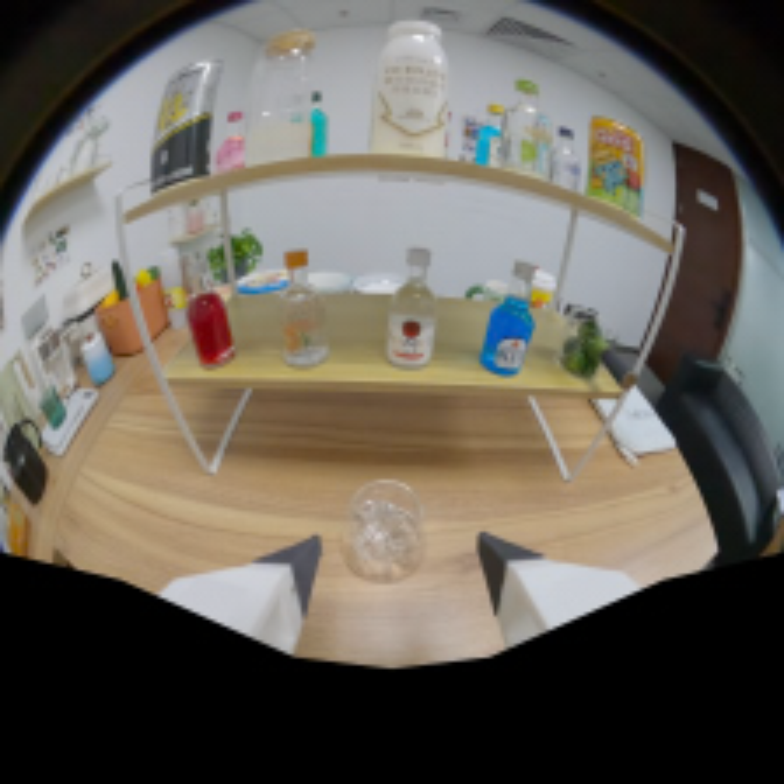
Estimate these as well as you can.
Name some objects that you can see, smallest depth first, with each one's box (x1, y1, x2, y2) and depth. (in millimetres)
black chair: [602, 346, 665, 406]; 215 mm
clear glass bottle: [186, 256, 234, 368]; 221 mm
clear glass bottle: [388, 248, 438, 368]; 226 mm
clear glass cup: [340, 480, 424, 584]; 227 mm
blue liquid bottle: [480, 262, 536, 374]; 232 mm
clear glass bottle: [280, 248, 329, 368]; 237 mm
two-tier shelf rack: [116, 154, 686, 483]; 265 mm
green potted plant: [206, 228, 262, 284]; 1179 mm

